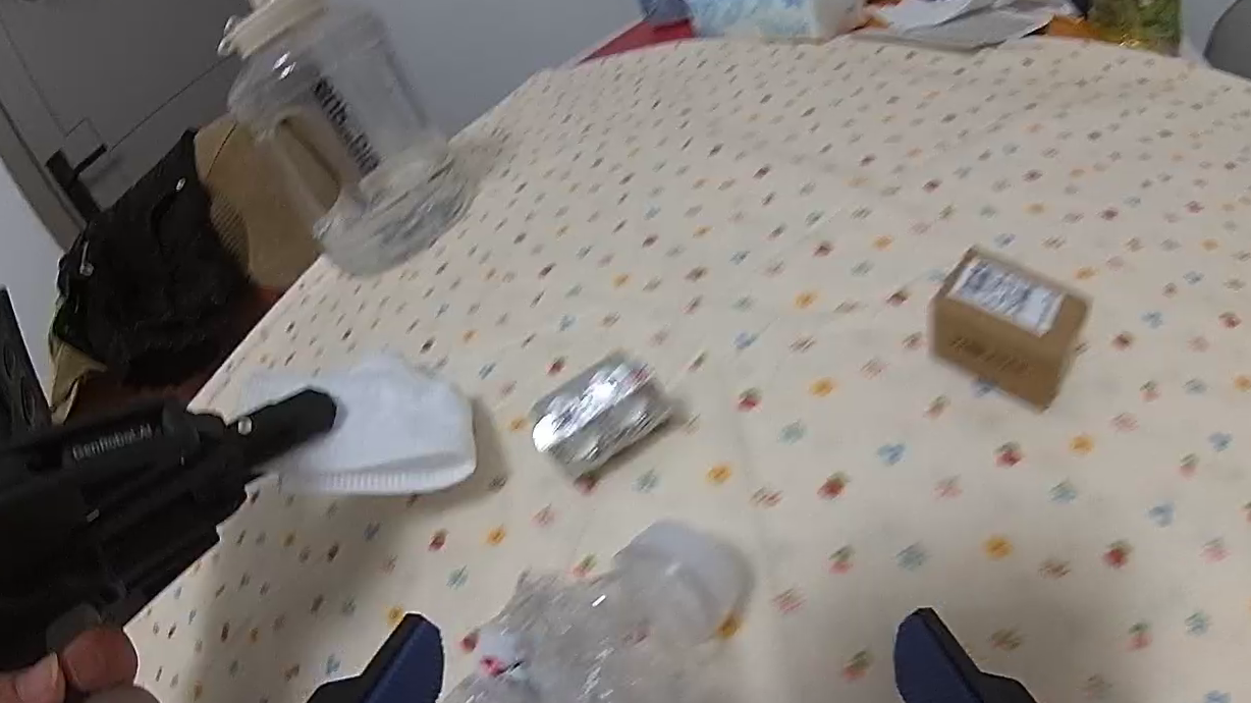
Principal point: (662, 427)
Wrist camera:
Query: What translation vector, in m, points from the camera to the crumpled foil wrapper? Axes: x right, y up, z backward.
Result: -0.019, 0.008, -0.195
